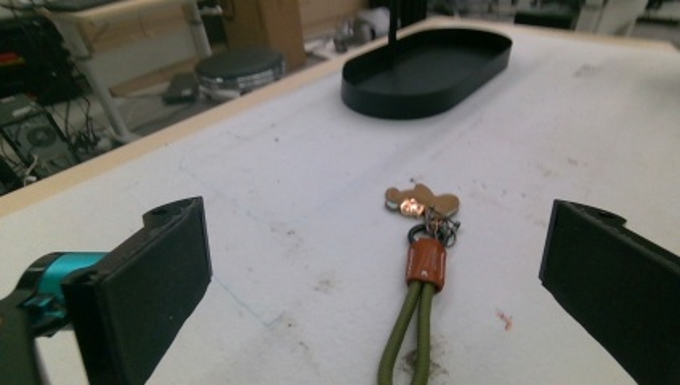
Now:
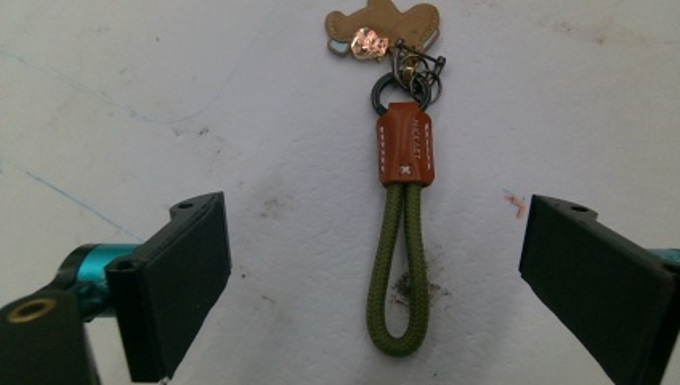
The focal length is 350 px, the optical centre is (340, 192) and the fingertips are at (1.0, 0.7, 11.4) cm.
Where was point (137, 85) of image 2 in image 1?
[256, 200]
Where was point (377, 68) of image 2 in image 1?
[415, 221]
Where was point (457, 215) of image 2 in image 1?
[460, 318]
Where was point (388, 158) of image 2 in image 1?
[414, 266]
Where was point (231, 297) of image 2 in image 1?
[275, 338]
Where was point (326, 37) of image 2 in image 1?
[384, 199]
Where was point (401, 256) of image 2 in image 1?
[412, 336]
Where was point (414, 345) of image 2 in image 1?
out of view
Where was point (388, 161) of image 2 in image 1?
[413, 268]
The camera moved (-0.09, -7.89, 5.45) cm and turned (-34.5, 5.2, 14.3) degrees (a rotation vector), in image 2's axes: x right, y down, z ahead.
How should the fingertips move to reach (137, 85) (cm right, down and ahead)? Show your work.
Same point in image 1: (256, 200)
Lens distortion: small
With the camera's turn undone = (256, 200) rotated by (34.5, -5.2, -14.3) degrees = (178, -5)
Disparity in y = -5 - 85 = -90 px
Pixels from centre = -5 - 192 = -197 px
Depth = (focal length × move down - pixels from centre × move ahead) / disparity = (350 × (-7.89) - (-197) × 5.45) / (-90) = (-2761.5 - (-1073.65)) / (-90) = -1687.85 / (-90) = 18.8 cm
Right of the camera = (x - centre x) × depth / focal length = (137 - 340) × 18.8 / 350 = -10.9 cm
Down from the camera = (y - centre y) × depth / focal length = (85 - 192) × 18.8 / 350 = -5.7 cm
Offset = (right, down, depth) - fingertips = (-10.9, -5.7, 18.8) - (1.0, 0.7, 11.4) = (-11.9, -6.4, 7.4) cm
Between the fingers? no
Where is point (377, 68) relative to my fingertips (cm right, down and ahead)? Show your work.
Same point in image 1: (415, 221)
Lens distortion: small
With the camera's turn undone = (415, 221) rotated by (34.5, -5.2, -14.3) degrees = (367, -24)
Disparity in y = -24 - 68 = -92 px
Pixels from centre = -24 - 192 = -216 px
Depth = (focal length × move down - pixels from centre × move ahead) / disparity = (350 × (-7.89) - (-216) × 5.45) / (-92) = (-2761.5 - (-1177.2)) / (-92) = -1584.3 / (-92) = 17.2 cm
Right of the camera = (x - centre x) × depth / focal length = (377 - 340) × 17.2 / 350 = 1.8 cm
Down from the camera = (y - centre y) × depth / focal length = (68 - 192) × 17.2 / 350 = -6.1 cm
Offset = (right, down, depth) - fingertips = (1.8, -6.1, 17.2) - (1.0, 0.7, 11.4) = (0.8, -6.8, 5.8) cm
Between the fingers? no
